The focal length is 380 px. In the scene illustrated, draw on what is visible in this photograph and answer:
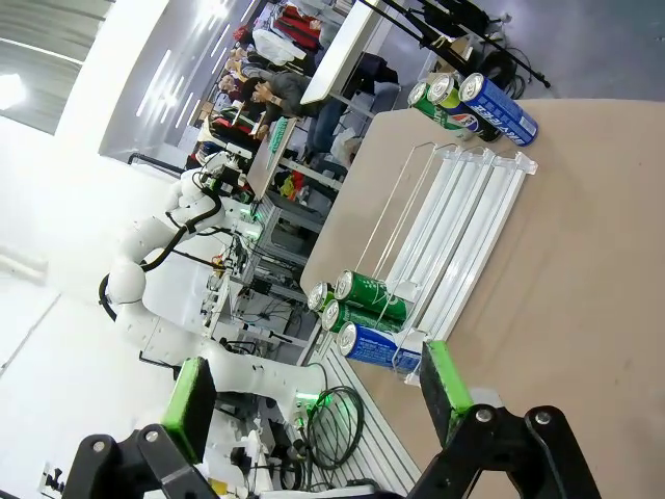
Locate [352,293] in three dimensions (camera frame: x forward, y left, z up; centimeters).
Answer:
(57.3, -3.0, -5.3)

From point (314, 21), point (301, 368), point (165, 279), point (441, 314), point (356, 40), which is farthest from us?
point (314, 21)

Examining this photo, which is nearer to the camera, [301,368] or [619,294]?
[619,294]

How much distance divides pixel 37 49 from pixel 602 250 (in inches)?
174.08

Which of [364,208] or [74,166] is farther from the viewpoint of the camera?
[74,166]

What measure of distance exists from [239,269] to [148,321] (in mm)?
1963

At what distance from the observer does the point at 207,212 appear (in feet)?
3.45

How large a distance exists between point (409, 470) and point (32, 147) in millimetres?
4222

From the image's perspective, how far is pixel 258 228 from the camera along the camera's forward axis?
2.58 metres

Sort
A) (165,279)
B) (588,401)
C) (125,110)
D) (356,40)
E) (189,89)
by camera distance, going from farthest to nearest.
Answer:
(189,89), (125,110), (165,279), (356,40), (588,401)

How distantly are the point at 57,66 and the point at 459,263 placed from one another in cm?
407.6

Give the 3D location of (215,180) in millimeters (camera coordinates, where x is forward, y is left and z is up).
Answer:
(1009, 327, 217)

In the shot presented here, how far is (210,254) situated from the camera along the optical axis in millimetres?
3182

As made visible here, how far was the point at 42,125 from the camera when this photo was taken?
285.8 cm

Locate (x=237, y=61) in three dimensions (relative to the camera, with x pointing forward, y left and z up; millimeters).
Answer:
(3987, 1132, 2328)

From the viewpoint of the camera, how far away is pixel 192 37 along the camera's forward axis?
3.66 metres

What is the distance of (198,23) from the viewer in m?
3.58

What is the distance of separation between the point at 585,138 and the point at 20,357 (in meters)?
3.75

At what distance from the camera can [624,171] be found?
13.75 inches

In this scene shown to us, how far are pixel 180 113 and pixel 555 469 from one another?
5288mm

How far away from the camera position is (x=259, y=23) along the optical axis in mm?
3980

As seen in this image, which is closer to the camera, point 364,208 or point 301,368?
point 364,208

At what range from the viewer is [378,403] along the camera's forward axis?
2.072 feet
